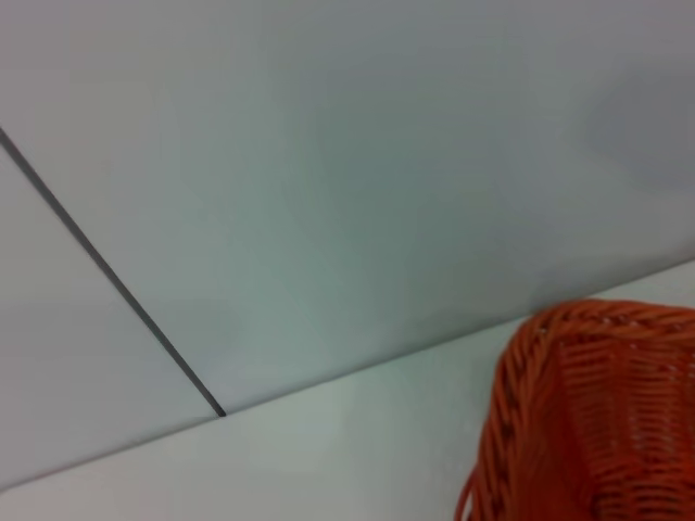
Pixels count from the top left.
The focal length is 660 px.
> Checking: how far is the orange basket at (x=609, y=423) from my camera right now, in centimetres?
Roughly 33.3 centimetres
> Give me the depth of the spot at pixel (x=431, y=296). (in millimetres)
Roughly 369 millimetres
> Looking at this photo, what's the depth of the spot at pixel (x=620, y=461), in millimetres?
Roughly 322 millimetres
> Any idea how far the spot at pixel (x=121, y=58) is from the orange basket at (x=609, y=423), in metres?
Roughly 0.278 metres
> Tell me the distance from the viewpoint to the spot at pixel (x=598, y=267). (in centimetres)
Roughly 37.9 centimetres
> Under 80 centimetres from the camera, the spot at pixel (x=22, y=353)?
Yes
